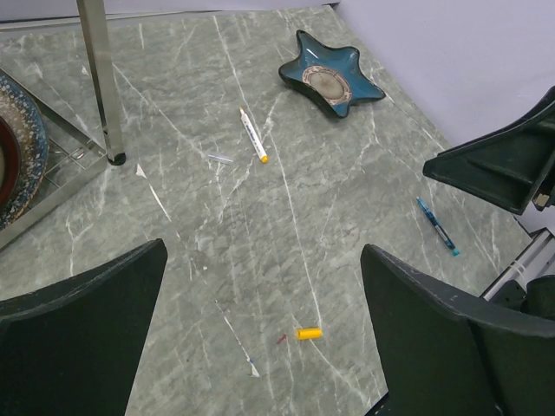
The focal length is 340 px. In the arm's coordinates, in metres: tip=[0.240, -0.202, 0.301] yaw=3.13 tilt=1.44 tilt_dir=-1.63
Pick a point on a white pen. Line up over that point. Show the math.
White pen: pixel (257, 143)
Going straight down, the gripper lands at: (189, 350)
Offset right in the image ~ 0.060 m
Offset up in the image ~ 0.315 m
Image right, in the arm's axes = (cos(yaw), sin(yaw)) = (cos(3.13), sin(3.13)) = (-1.000, 0.012)
Image up, in the arm's axes = (-sin(yaw), cos(yaw)) = (-0.012, -1.000)
Move = offset right * image right + offset up * image up = 0.060 * (-1.000, 0.012) + 0.315 * (-0.012, -1.000) = (-0.064, -0.314) m
Goal = tip + move = (0.240, -0.202) + (-0.064, -0.314) = (0.176, -0.516) m
Length of the move = sqrt((-0.064)**2 + (-0.314)**2) = 0.320 m
Lined up already (within 0.02 m)? 0.320 >= 0.02, so no
